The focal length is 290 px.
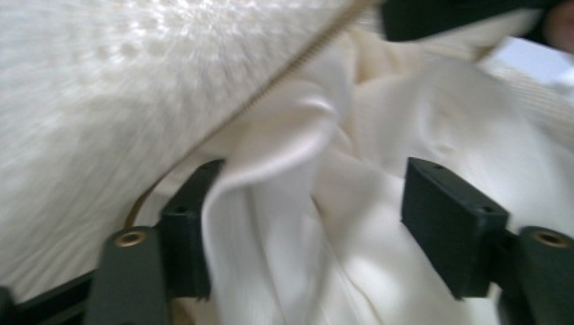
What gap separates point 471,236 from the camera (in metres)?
0.071

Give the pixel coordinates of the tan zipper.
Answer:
[298, 64]

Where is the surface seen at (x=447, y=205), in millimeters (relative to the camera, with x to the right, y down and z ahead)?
(43, 11, 79)

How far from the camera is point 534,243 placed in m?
0.062

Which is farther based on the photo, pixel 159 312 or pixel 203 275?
pixel 203 275

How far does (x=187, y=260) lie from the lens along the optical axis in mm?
73

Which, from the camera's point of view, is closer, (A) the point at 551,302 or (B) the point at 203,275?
(A) the point at 551,302

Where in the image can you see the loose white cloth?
(318, 203)

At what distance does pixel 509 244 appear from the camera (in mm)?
67

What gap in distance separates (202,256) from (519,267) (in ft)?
0.232

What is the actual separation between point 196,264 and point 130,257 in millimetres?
17

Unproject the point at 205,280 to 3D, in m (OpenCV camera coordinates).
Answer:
(-0.021, 0.030, 0.075)

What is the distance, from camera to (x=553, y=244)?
62 millimetres

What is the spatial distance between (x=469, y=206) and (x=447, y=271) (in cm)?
2.0

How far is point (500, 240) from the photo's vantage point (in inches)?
2.74

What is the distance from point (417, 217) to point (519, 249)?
0.031m

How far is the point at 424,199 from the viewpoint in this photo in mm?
88

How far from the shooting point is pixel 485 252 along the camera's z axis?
0.071m
